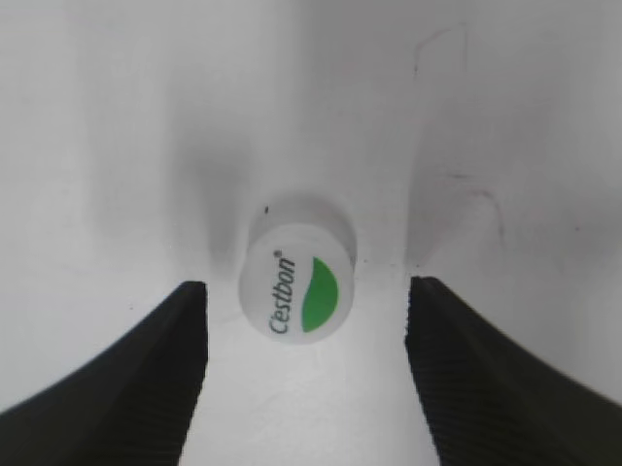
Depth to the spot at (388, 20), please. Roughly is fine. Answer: The spot at (388, 20) sits about 11 cm away.
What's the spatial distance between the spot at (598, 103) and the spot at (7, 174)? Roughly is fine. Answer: My estimate is 15 cm.
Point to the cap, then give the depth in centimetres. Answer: (296, 278), 12 cm
